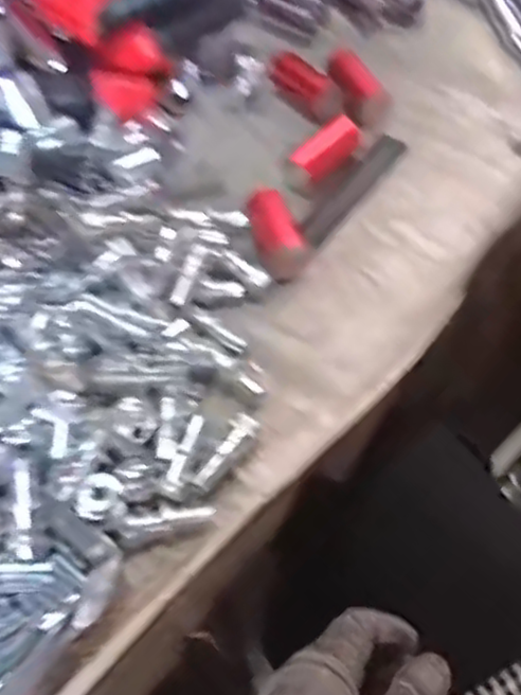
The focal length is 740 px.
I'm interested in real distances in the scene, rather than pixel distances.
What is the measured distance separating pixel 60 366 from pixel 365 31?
1.450 feet

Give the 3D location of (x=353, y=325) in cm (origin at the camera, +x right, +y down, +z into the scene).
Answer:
(6.2, -1.4, 48.7)

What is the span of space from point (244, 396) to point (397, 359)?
10.3cm

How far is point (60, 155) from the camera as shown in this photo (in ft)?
1.763

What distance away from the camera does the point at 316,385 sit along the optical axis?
471mm

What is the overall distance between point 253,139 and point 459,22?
24.3 centimetres

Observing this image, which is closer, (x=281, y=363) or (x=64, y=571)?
(x=64, y=571)

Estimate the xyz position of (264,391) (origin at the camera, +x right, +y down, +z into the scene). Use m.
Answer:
(0.003, 0.028, 0.462)

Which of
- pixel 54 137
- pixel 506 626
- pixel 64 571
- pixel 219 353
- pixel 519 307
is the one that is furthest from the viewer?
pixel 519 307

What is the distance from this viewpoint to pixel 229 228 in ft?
1.724

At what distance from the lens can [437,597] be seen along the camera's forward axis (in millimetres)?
643

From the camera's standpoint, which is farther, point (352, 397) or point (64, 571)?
point (352, 397)

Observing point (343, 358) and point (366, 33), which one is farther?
point (366, 33)

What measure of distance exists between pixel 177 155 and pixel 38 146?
0.102 metres

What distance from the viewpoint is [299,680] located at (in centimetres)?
32.2

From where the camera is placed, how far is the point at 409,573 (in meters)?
0.657

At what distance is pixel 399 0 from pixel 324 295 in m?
0.335

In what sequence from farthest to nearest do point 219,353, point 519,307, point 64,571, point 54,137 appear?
point 519,307 → point 54,137 → point 219,353 → point 64,571

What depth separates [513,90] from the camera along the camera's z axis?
62.2 centimetres

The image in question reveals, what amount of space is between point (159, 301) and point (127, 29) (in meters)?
0.238

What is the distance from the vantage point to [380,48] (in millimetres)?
653

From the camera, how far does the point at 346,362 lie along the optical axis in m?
0.475

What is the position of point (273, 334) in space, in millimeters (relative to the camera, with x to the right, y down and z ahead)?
(10, -9, 490)
